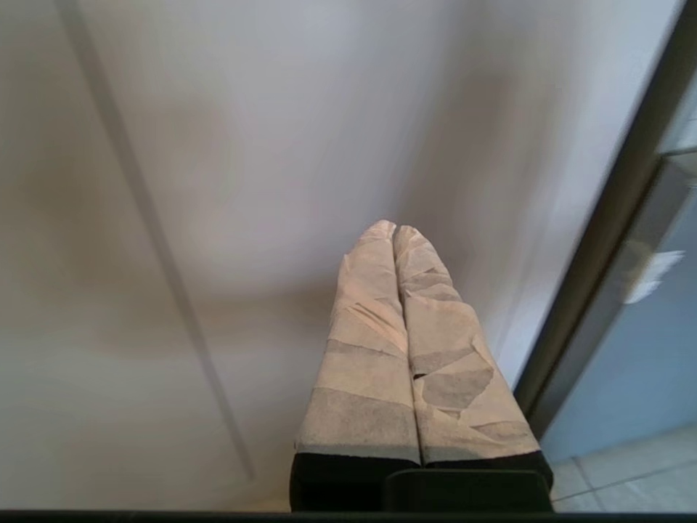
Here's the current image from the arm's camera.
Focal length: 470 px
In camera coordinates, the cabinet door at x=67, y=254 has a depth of 17.7 inches.
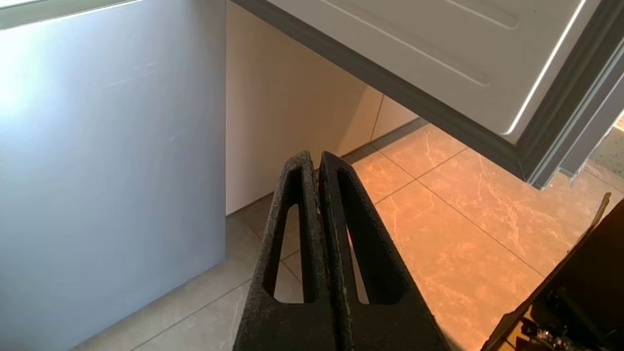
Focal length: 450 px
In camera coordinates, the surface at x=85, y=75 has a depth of 24.9 inches.
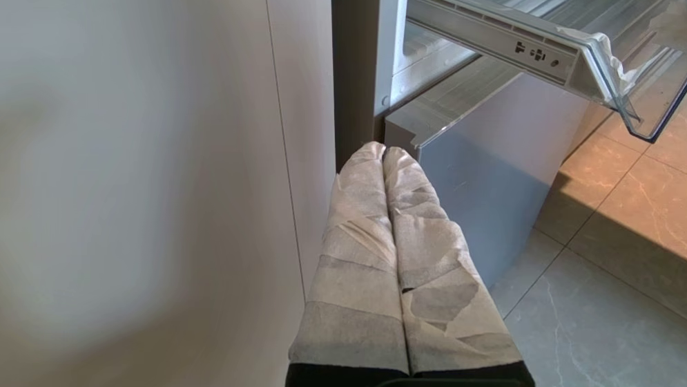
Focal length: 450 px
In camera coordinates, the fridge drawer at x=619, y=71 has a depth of 15.2 inches.
